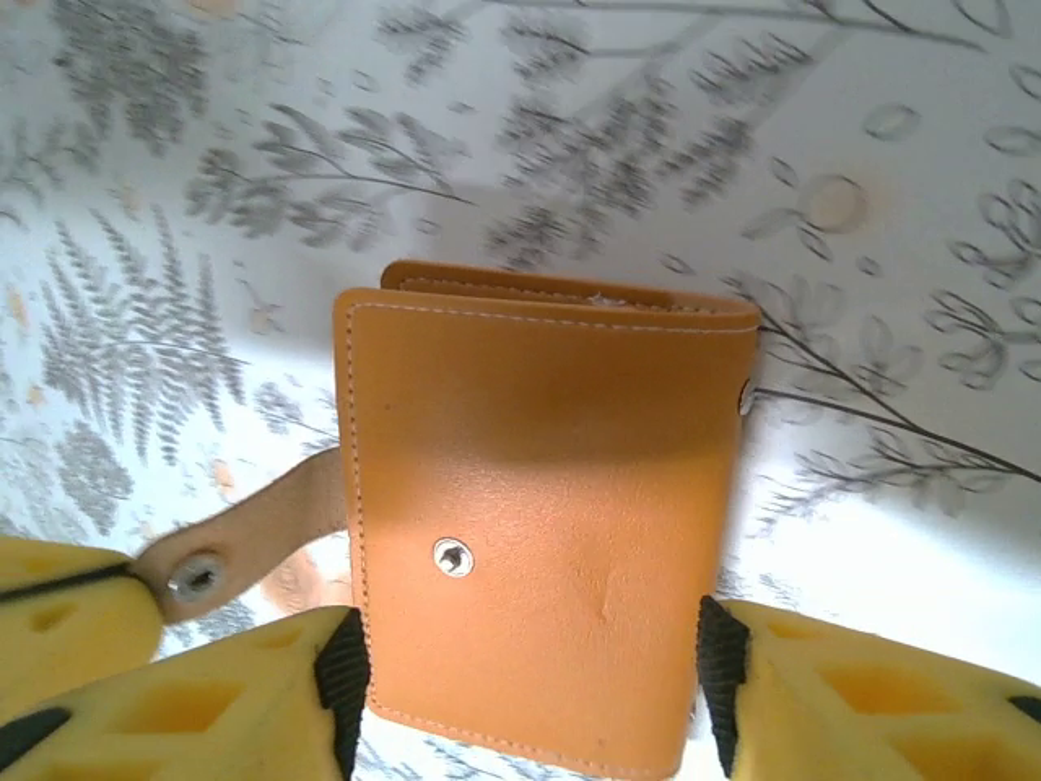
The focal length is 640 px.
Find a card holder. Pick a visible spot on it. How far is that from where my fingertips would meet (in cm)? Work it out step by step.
Where the fingertips would meet: at (533, 632), depth ≈ 9.3 cm
Card holder: at (540, 427), depth ≈ 11.5 cm
Ahead = object depth − fingertip depth = 11.5 − 9.3 = 2.2 cm
Right of the fingertips ≈ 0.2 cm
Down from the fingertips ≈ -2.9 cm
Distance = √(ahead² + right² + down²) = √(2.2² + 0.2² + (-2.9)²) = 3.6 cm
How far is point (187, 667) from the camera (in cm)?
7.3
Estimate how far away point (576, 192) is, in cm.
12.6
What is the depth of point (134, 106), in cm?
20.0
